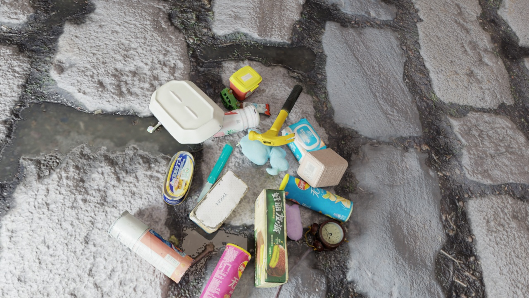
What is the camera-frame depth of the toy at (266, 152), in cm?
114.1
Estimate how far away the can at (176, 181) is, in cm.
104.9
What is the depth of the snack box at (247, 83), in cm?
121.4
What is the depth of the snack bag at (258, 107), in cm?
121.6
